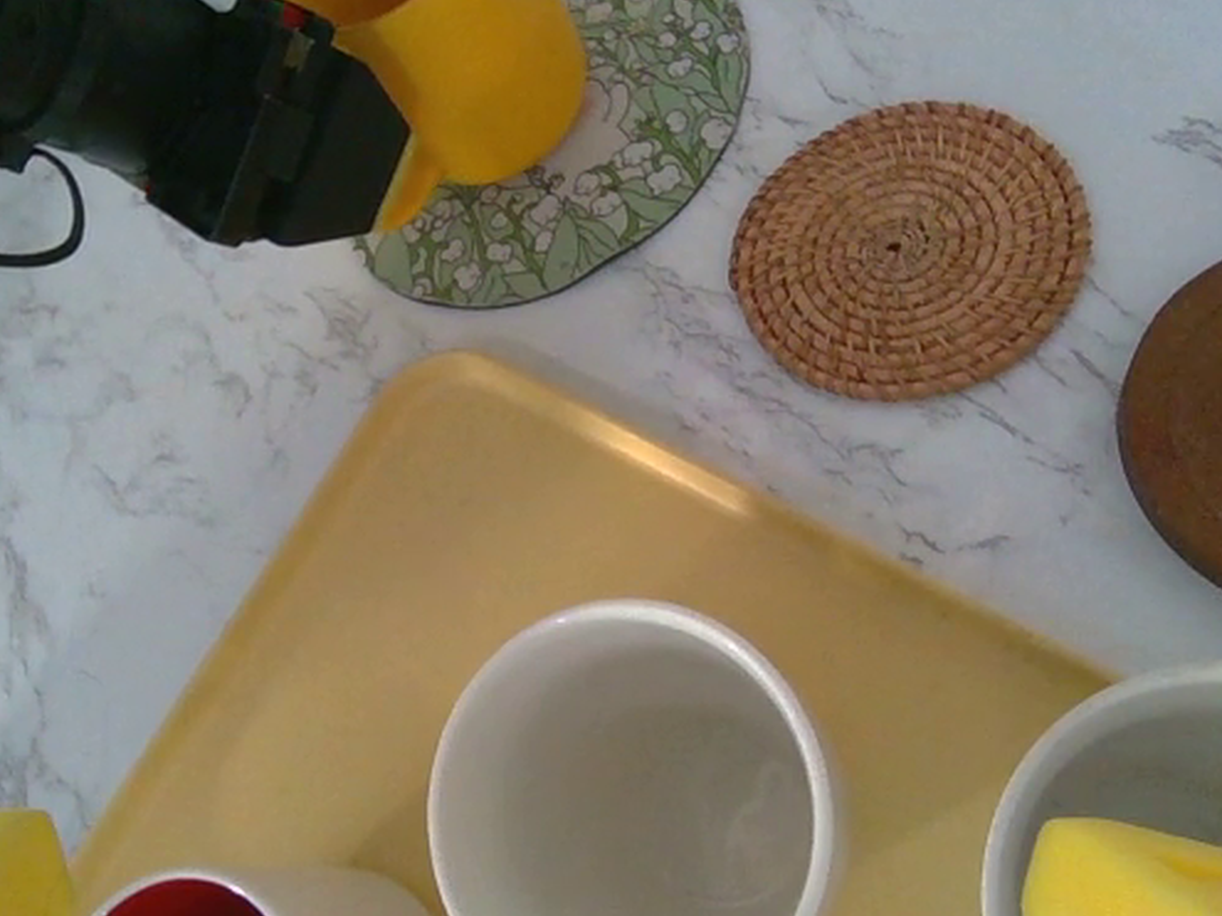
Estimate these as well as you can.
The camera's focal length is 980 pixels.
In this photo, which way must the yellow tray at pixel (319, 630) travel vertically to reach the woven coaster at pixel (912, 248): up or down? up
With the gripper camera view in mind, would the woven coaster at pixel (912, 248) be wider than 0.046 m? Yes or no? Yes
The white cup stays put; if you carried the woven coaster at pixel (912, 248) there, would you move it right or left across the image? left
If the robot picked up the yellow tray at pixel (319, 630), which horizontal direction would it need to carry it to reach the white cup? right
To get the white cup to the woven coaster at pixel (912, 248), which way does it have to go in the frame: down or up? up
